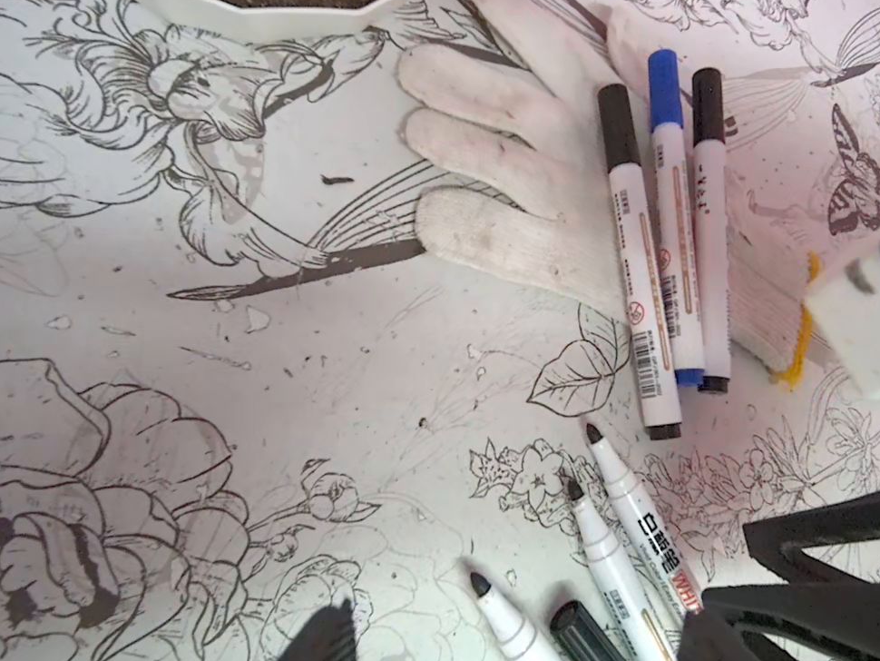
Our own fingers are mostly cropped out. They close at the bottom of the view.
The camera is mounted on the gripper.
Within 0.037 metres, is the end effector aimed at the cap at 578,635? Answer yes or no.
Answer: No.
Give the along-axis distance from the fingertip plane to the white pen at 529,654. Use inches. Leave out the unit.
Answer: 2.2
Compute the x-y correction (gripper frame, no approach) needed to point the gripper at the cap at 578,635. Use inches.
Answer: right 0.7 and down 3.5
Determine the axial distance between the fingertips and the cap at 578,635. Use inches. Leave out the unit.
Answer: 2.6
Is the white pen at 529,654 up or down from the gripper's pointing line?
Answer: down
